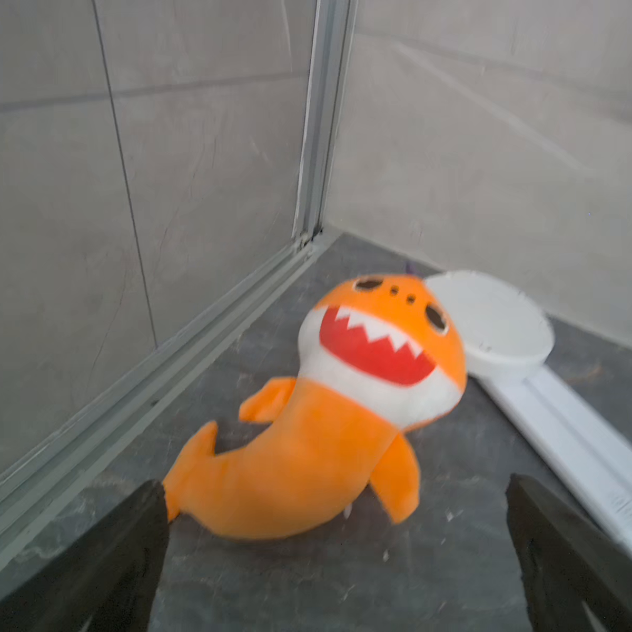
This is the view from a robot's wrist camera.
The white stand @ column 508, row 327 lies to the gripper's right.
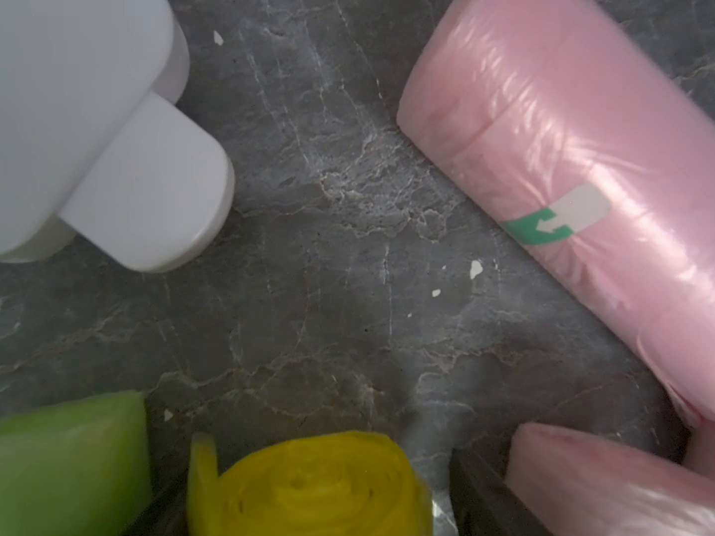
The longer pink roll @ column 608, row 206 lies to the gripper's right.
